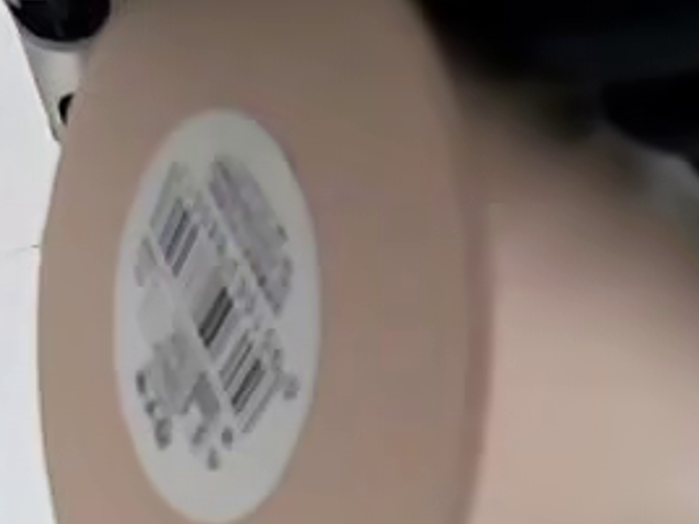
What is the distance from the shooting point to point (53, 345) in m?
0.10

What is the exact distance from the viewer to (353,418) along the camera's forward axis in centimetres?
6.8

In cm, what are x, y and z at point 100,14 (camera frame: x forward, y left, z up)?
(10.5, 3.1, 3.0)

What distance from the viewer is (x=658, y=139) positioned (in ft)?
0.22

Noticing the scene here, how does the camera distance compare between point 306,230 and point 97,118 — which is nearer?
point 306,230

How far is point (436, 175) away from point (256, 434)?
0.098 feet

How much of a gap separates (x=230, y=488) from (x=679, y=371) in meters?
0.04

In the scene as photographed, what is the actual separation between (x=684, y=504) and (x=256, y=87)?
0.06m

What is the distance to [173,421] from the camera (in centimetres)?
8.6

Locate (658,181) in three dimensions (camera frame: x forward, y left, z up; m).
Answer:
(0.073, -0.027, 0.007)

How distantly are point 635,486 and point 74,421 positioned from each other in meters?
0.07

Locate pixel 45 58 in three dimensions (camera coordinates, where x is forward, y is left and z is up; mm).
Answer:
(115, 41, 27)

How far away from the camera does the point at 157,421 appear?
3.46 inches

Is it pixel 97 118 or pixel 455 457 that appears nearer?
pixel 455 457

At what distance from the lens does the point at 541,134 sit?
6.8cm

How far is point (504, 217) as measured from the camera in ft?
0.21

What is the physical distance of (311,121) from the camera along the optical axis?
0.240ft

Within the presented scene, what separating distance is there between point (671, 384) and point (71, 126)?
0.08 metres

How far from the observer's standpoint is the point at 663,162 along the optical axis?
7.3 centimetres
